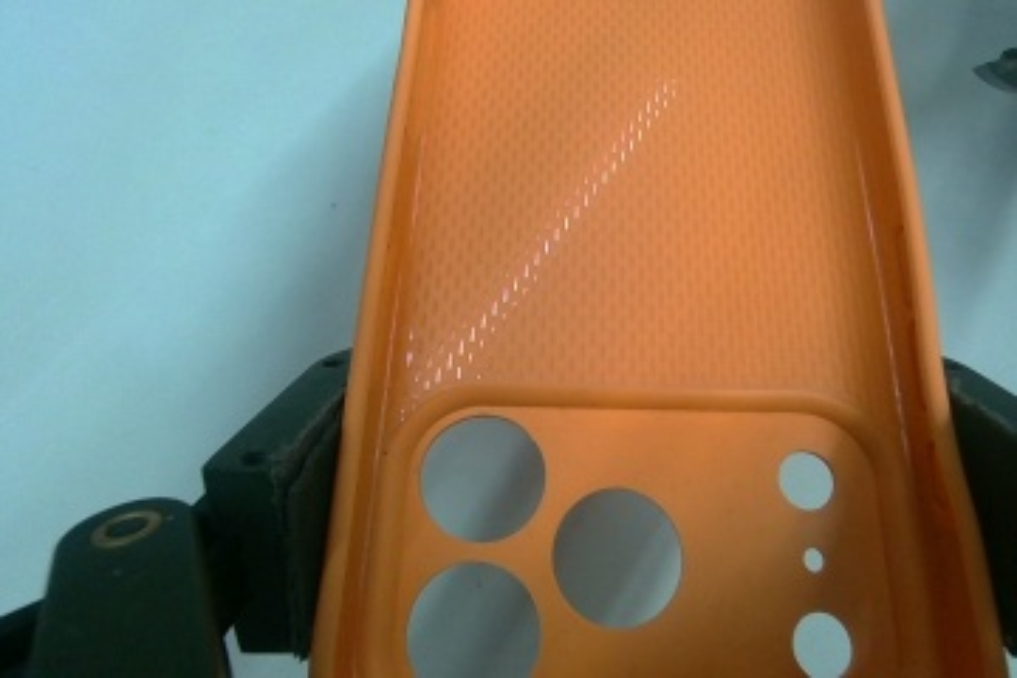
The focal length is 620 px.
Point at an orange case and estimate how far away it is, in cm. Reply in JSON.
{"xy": [648, 278], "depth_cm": 8.8}
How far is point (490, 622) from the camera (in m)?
0.14
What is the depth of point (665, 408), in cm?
8.1
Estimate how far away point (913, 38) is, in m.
0.20
